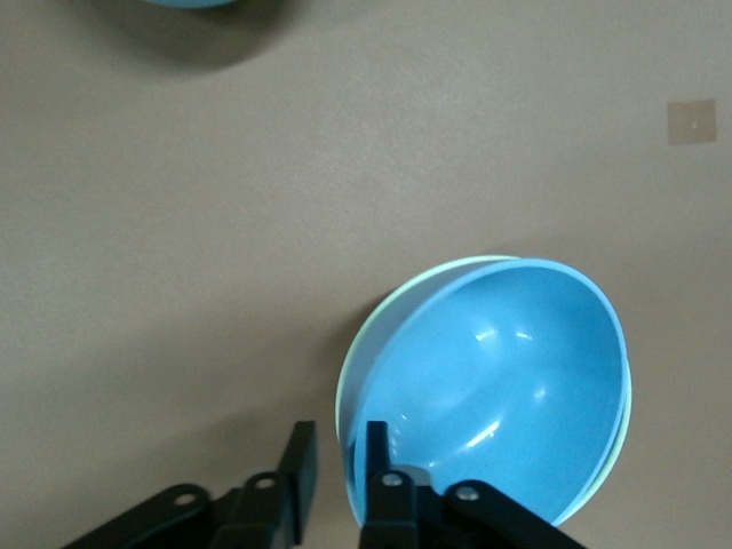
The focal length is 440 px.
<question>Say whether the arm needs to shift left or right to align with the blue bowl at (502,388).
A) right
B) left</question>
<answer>A)</answer>
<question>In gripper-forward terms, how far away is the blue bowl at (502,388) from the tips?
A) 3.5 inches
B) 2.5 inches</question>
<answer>B)</answer>
